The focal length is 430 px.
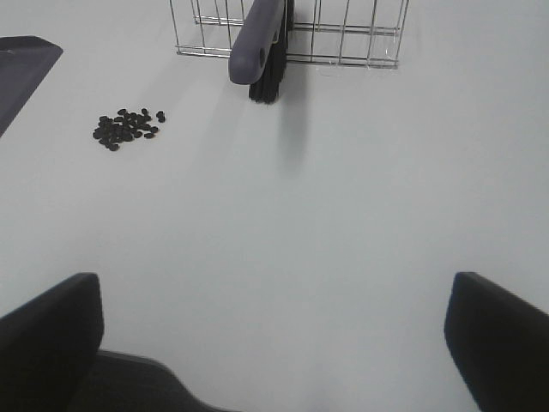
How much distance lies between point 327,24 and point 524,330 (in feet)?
2.00

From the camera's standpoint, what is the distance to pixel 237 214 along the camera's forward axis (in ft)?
1.39

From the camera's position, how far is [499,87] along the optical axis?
1.767 feet

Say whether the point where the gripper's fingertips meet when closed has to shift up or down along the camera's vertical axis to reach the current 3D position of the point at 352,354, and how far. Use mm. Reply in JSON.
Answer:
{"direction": "down", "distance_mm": 97}

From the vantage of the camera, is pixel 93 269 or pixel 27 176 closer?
pixel 93 269

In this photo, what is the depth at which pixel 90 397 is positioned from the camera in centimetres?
32.4

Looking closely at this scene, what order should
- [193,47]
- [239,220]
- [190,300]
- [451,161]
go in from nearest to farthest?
[190,300] → [239,220] → [451,161] → [193,47]

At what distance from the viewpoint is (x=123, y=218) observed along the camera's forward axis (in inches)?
16.69

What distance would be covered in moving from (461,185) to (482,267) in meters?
0.09

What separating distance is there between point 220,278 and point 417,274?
17.5cm

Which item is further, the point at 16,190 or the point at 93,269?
the point at 16,190

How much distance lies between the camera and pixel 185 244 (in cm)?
40.5

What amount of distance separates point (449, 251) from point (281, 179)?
0.17 m

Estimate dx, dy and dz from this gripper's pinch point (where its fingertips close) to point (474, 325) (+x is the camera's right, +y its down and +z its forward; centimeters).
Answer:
(4.9, 0.2, -1.3)

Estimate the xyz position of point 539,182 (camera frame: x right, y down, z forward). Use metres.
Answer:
(0.271, -0.009, 0.443)

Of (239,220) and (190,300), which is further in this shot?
(239,220)

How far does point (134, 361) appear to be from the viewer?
13.34 inches

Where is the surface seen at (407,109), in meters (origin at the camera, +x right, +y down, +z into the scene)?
(0.160, -0.098, 0.516)

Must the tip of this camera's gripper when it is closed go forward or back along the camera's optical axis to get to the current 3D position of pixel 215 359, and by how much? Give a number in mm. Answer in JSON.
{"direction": "forward", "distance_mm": 219}

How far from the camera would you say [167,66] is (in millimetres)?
577

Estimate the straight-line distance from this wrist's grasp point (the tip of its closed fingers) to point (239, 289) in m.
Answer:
0.26

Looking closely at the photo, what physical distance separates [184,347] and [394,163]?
27.9cm

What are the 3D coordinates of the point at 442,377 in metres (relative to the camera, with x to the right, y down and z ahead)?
(0.127, 0.141, 0.328)

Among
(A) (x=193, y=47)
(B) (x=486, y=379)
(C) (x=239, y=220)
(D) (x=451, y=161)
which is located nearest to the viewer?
(B) (x=486, y=379)

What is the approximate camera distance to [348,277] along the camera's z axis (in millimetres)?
380

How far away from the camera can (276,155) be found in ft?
1.55

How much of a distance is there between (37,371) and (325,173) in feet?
1.26
